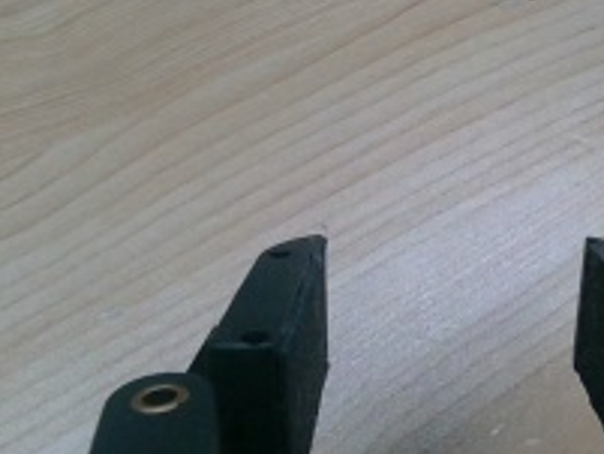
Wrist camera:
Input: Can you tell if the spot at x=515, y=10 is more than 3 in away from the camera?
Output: Yes
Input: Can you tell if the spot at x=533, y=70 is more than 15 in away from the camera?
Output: No
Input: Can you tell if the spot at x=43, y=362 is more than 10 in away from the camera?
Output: No
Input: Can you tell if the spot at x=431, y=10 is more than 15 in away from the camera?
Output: No
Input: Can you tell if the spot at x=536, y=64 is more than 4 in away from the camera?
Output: Yes
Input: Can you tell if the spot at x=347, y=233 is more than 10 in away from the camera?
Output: No
